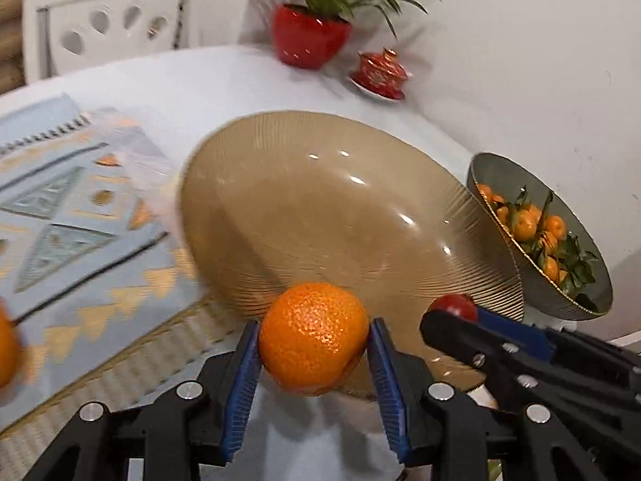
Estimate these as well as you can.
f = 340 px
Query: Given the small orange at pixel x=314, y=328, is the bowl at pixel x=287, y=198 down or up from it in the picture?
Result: Up.
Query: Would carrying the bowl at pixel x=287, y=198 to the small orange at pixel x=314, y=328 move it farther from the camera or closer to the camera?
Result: Closer.
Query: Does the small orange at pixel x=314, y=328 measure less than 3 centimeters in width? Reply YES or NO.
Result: NO.
